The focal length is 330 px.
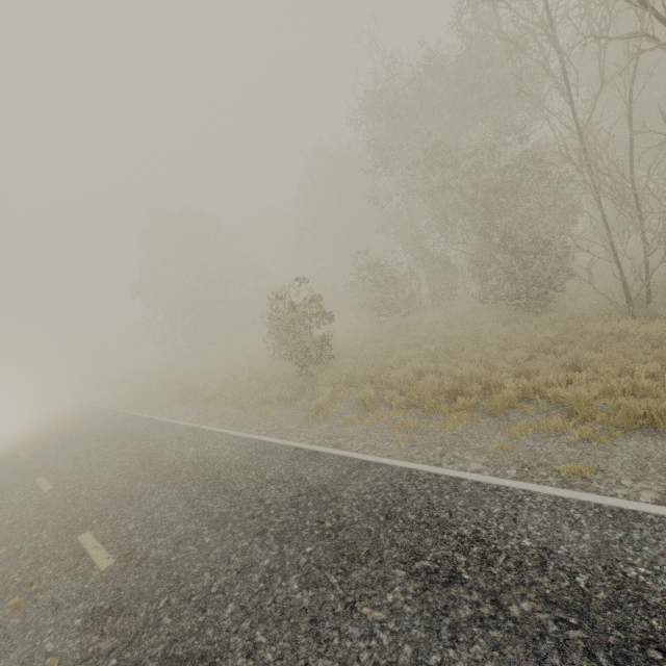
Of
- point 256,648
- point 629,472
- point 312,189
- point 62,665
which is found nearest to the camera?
point 256,648

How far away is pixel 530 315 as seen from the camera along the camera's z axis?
12719 mm

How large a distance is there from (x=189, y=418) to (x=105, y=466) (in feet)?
11.0

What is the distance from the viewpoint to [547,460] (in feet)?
16.3

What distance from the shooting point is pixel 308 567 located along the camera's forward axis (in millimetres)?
3826

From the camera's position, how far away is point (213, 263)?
1361 inches

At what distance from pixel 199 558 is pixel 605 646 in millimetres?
4317

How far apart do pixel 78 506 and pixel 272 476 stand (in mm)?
4217

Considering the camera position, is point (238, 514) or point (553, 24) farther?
point (553, 24)

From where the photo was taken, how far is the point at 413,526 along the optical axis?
4.09 m

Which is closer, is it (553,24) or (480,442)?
(480,442)

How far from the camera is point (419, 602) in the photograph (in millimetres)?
3117

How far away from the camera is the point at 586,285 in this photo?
1499 cm

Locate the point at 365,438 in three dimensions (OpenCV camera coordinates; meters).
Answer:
(0.70, 2.25, 7.11)

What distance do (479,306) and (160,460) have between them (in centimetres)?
1642

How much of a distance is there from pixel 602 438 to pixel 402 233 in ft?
52.4

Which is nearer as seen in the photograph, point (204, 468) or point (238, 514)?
point (238, 514)

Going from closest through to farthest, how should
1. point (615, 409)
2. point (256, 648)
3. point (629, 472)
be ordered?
point (256, 648) < point (629, 472) < point (615, 409)

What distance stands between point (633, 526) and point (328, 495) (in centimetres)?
362

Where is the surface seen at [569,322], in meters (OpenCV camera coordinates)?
(7.16, -0.33, 10.07)

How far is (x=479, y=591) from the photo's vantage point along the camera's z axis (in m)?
3.09

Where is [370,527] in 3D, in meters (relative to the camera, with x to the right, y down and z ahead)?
(0.48, 2.47, 4.24)
